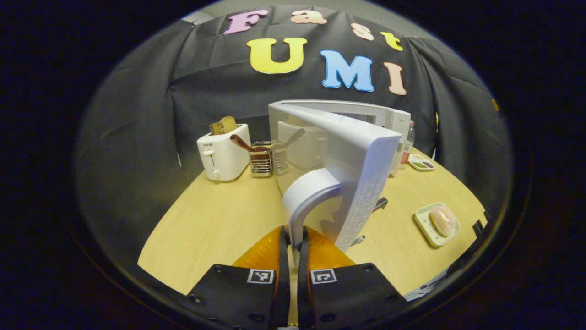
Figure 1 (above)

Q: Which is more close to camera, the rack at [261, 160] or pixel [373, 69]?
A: The rack at [261, 160].
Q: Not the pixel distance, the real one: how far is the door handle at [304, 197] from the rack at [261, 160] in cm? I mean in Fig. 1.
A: 38.5cm.
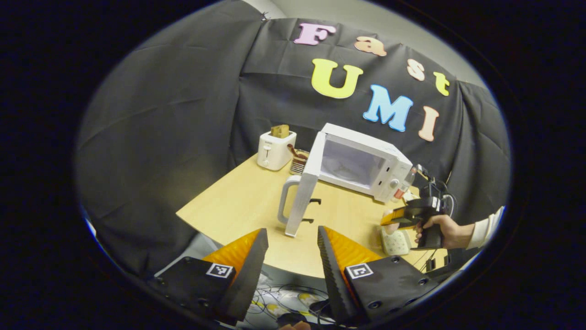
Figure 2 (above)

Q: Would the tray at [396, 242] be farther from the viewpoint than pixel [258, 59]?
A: No.
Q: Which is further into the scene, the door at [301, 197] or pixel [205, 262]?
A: The door at [301, 197].
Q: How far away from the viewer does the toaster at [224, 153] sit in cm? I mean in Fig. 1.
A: 41.4cm.
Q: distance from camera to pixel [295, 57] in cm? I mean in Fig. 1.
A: 61.7cm.
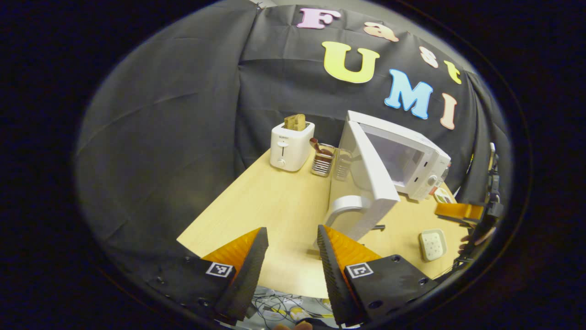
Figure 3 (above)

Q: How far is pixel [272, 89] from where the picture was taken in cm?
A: 74.3cm.
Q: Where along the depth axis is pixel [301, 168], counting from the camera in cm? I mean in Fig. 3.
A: 60.4cm.
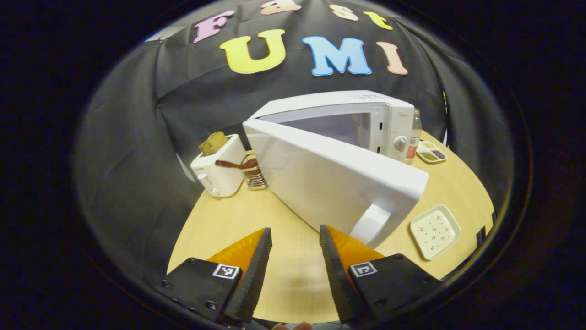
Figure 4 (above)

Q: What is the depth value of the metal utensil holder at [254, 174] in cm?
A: 45.2cm.
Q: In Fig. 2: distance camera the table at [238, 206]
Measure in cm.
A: 46.6cm.
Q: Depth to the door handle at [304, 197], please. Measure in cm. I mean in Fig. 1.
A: 9.4cm.
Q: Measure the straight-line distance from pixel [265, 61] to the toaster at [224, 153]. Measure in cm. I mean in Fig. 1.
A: 65.0cm.
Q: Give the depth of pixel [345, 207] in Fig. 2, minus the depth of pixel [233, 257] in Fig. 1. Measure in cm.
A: 34.7cm.
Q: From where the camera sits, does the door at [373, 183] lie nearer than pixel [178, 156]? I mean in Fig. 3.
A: Yes.
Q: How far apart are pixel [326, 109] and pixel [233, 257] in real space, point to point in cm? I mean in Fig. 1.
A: 45.5cm.
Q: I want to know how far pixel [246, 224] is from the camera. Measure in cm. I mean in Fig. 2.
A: 41.0cm.
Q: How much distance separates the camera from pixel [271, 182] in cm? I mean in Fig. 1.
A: 46.8cm.
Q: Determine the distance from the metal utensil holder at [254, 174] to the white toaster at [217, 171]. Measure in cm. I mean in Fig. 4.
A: 12.3cm.
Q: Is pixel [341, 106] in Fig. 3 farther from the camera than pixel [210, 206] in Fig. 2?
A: Yes.
